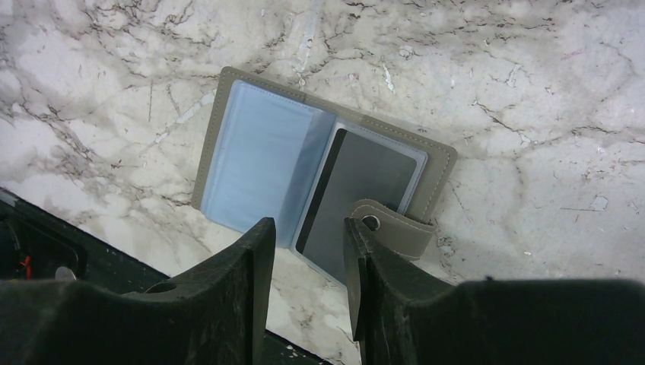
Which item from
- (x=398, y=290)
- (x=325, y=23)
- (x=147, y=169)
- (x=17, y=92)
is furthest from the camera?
(x=17, y=92)

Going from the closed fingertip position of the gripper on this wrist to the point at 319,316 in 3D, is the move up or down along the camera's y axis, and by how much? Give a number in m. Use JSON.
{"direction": "down", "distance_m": 0.076}

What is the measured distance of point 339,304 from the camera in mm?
227

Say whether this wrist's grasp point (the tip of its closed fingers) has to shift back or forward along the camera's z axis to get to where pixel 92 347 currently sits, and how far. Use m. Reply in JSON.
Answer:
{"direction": "back", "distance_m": 0.114}

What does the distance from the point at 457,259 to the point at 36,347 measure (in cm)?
19.9

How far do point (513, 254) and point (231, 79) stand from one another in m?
0.202

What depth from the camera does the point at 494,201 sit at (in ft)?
0.607

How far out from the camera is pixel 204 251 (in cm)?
26.2

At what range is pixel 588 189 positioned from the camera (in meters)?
0.169

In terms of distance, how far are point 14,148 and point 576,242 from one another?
0.477m

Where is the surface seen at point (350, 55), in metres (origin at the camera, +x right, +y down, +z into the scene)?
(0.015, -0.079, 0.202)

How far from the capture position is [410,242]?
0.587 ft

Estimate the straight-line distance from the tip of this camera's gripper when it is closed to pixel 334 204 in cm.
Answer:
5.4

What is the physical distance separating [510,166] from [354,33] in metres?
0.119

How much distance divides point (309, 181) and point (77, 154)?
234 mm

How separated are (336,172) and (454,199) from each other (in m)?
0.071

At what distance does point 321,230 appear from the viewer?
20.6 centimetres

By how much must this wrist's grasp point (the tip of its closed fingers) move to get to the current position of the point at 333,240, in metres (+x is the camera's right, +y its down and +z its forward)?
(0.012, 0.016, 0.054)

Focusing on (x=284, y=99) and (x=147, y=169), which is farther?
(x=147, y=169)

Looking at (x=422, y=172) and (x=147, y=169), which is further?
(x=147, y=169)

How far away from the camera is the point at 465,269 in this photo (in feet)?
0.642

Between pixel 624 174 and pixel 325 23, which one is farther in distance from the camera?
pixel 325 23

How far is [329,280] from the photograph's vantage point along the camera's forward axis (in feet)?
0.747

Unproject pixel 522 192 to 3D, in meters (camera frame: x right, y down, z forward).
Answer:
(0.109, 0.004, 0.180)

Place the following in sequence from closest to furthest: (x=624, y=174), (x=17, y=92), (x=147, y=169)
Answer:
(x=624, y=174) < (x=147, y=169) < (x=17, y=92)

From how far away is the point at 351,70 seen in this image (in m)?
0.202

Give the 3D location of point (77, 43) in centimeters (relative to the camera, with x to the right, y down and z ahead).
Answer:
(-21.2, -12.1, 27.9)
